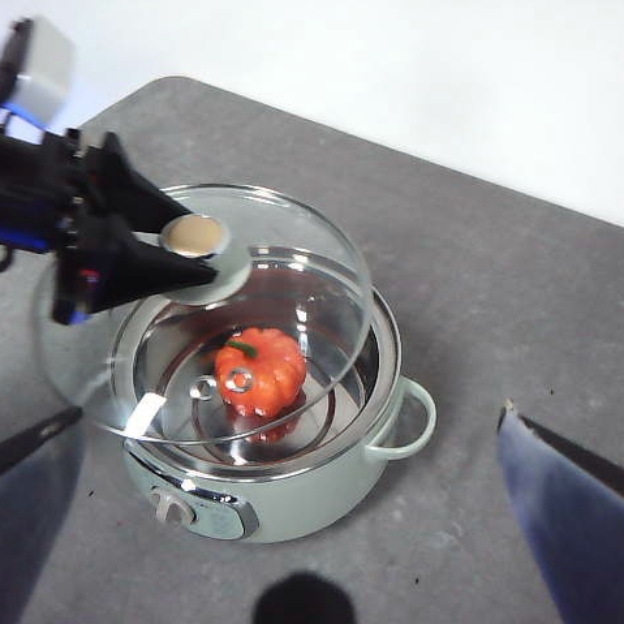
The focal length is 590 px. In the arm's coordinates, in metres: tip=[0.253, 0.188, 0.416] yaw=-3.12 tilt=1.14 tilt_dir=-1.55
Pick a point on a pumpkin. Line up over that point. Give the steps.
Pumpkin: pixel (259, 370)
Spot straight below the gripper: below the picture
Gap right in the picture ≈ -0.025 m
Gap up in the picture ≈ 0.232 m
Picture right, in the arm's axes = (cos(yaw), sin(yaw)) = (cos(-3.12), sin(-3.12)) = (-1.000, -0.022)
Picture up, in the arm's axes = (-sin(yaw), cos(yaw)) = (0.022, -1.000)
Move = gap right × picture right + gap up × picture up = -0.025 × (-1.000, -0.022) + 0.232 × (0.022, -1.000) = (0.030, -0.231) m
Goal = tip + move = (0.253, 0.188) + (0.030, -0.231) = (0.283, -0.043) m
Distance to move = √(0.030² + (-0.231)²) = 0.233 m
Lined up before the move (within 0.02 m)? 0.233 ≥ 0.02, so no
